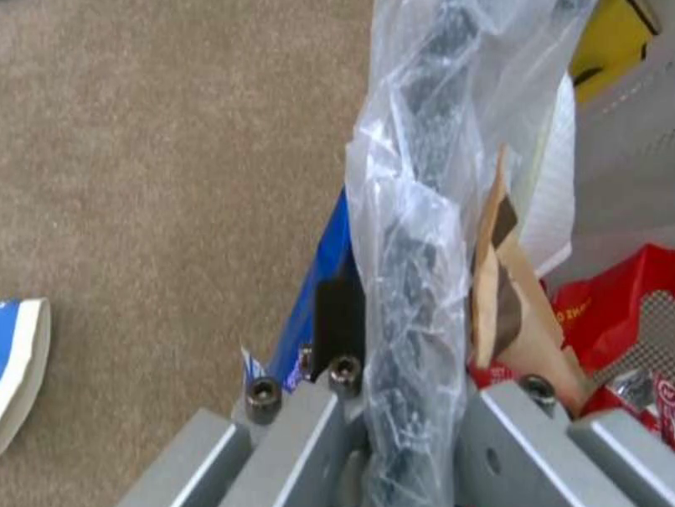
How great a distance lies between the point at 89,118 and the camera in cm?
48.2

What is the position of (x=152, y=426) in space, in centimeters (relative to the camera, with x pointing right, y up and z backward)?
(-18.1, -12.7, -38.9)

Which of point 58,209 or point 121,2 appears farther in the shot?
point 121,2

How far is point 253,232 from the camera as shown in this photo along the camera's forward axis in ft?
1.49

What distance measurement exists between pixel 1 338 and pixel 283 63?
378mm

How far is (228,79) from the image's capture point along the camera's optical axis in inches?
20.23

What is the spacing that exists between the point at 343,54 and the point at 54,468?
0.47m

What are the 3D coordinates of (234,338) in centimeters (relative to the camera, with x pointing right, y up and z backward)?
(-10.6, -6.5, -41.6)

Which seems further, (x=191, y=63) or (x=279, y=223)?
(x=191, y=63)

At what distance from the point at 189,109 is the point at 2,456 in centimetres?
33.3

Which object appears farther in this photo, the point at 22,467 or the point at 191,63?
the point at 191,63

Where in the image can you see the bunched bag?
(416, 303)

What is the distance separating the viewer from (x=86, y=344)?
15.82 inches

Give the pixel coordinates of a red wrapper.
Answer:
(617, 303)

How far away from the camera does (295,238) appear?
45.5 cm

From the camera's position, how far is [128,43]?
521mm

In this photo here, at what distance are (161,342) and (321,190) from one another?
0.695 feet

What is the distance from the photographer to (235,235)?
450 millimetres

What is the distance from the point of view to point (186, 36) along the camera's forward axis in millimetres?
531
